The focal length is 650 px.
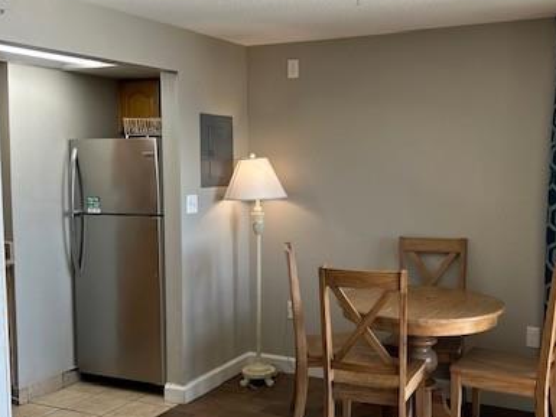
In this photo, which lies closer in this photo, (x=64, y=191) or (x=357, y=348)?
(x=357, y=348)

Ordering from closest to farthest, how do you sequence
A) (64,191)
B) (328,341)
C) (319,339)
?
1. (328,341)
2. (319,339)
3. (64,191)

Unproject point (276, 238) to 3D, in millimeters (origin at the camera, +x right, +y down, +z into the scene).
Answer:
(-8, 219, 4679)

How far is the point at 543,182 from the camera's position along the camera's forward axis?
3743 millimetres

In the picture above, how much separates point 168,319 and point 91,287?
667mm

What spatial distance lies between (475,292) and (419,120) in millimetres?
1143

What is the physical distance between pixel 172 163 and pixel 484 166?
6.37 feet

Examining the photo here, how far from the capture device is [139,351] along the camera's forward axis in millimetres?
4374

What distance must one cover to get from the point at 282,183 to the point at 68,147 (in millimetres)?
1487

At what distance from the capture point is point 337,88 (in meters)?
4.39

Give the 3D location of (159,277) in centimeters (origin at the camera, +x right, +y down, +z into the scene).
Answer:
(-77, 45, 424)

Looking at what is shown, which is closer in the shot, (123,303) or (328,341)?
(328,341)

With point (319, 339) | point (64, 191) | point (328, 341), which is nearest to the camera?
point (328, 341)

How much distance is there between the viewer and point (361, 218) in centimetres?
434

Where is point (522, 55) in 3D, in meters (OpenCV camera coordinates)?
(1.46, -0.91, 3.78)

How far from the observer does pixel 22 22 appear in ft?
9.97

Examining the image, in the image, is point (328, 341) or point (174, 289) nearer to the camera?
point (328, 341)

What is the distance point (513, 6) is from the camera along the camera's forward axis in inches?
135

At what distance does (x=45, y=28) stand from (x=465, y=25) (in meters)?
2.41

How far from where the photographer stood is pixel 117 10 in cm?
356

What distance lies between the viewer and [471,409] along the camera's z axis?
3.68m

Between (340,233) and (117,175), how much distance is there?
1.54 m

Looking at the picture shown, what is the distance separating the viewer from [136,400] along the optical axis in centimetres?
426
